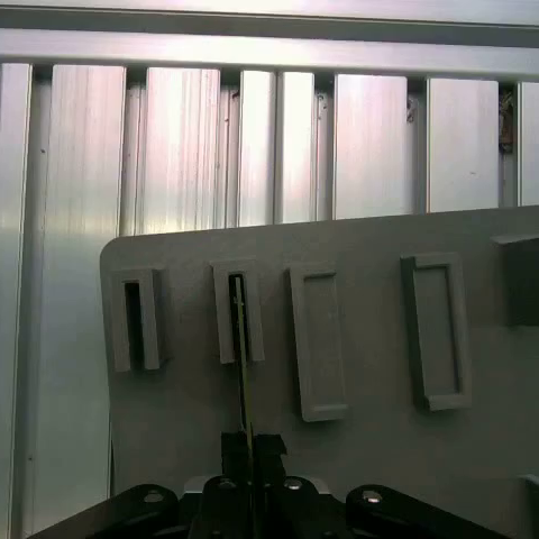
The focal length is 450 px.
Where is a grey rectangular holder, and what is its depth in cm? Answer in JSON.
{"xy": [434, 285], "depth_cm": 17.0}
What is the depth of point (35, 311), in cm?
18.4
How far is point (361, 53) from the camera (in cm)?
18.9
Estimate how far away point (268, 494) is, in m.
0.113
